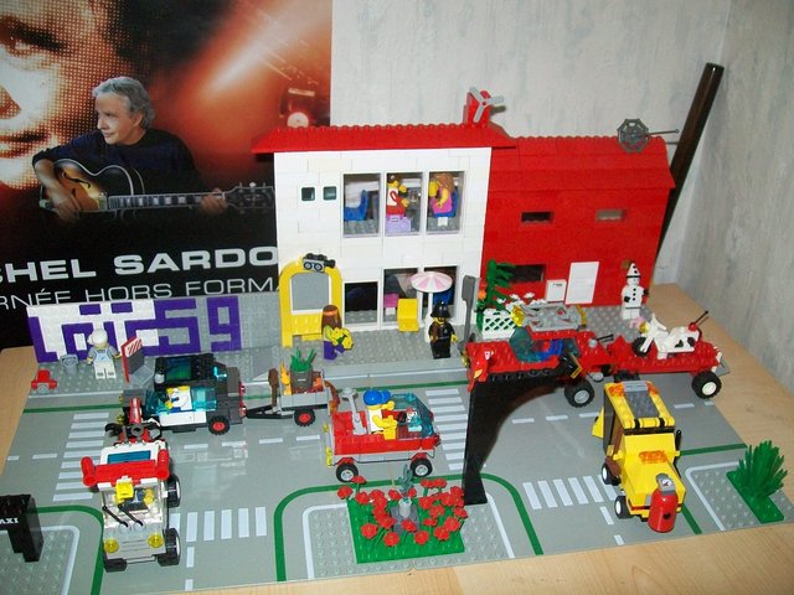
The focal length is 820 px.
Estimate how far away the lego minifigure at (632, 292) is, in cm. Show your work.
Edges: (635, 263), (624, 320)
Physical span ≈ 4.9 cm
Span in the image = √((635 − 624)² + (320 − 263)²) = 58 px
Depth = focal length × physical span / span in the image = 820 × 4.9 / 58 = 69.3 cm
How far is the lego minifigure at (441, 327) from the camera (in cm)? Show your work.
Edges: (437, 303), (447, 358)
Physical span ≈ 4.3 cm
Span in the image = √((447 − 437)² + (358 − 303)²) = 56 px
Depth = focal length × physical span / span in the image = 820 × 4.3 / 56 = 63.0 cm
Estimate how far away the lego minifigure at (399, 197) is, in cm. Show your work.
Edges: (397, 174), (397, 215)
Physical span ≈ 3.2 cm
Span in the image = 215 − 174 = 41 px
Depth = focal length × physical span / span in the image = 820 × 3.2 / 41 = 64.0 cm
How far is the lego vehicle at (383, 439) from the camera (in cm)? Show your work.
Edges: (327, 435), (439, 435)
Physical span ≈ 7.4 cm
Span in the image = 439 − 327 = 112 px
Depth = focal length × physical span / span in the image = 820 × 7.4 / 112 = 54.2 cm
